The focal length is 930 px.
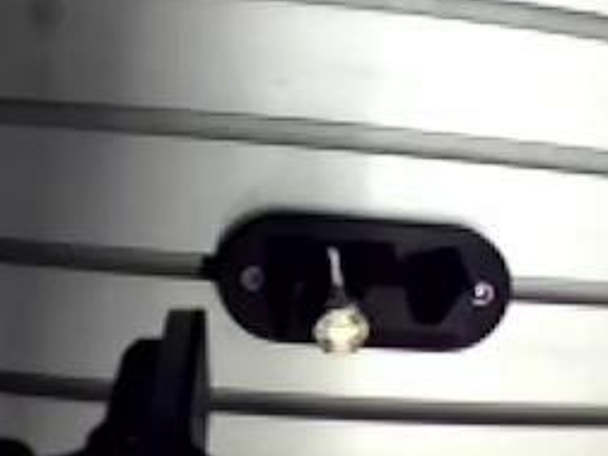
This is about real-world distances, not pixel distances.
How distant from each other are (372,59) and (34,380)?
170 mm

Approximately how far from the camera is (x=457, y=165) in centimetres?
32.7

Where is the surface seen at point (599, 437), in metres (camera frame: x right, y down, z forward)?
(0.119, 0.084, 0.352)

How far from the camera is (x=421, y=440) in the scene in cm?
34.5

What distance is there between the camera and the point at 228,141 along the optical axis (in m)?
0.319

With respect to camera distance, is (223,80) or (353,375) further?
(353,375)

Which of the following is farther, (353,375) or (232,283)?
(353,375)

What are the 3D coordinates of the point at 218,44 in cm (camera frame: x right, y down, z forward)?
(-2.9, -6.2, 31.1)

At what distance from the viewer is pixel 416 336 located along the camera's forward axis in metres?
0.320

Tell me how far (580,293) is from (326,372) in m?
0.102

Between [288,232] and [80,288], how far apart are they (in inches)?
3.02

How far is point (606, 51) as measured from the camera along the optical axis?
324 mm

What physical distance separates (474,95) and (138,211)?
0.408 feet

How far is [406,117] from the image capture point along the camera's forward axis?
32.1cm

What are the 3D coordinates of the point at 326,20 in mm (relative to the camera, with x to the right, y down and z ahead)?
(8, -71, 313)

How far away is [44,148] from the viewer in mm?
312

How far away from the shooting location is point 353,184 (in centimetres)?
32.5

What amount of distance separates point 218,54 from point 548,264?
14.3 cm

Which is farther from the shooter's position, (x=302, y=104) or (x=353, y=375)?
(x=353, y=375)

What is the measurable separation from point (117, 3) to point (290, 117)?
7.1cm

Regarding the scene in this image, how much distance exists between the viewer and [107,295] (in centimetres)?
32.4
